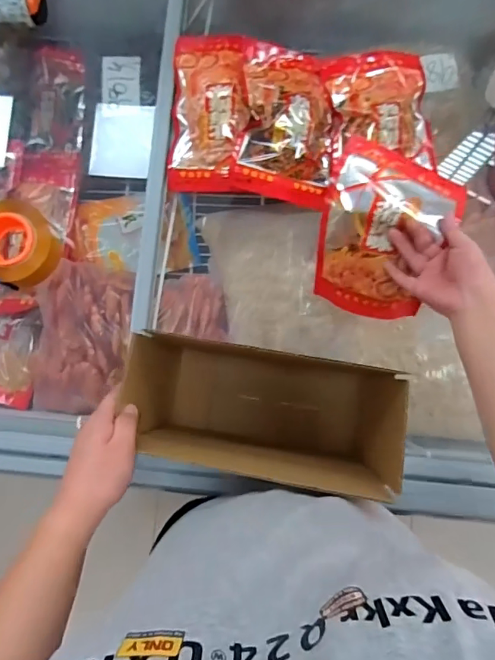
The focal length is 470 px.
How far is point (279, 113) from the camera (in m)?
0.711
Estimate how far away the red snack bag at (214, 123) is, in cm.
76.1
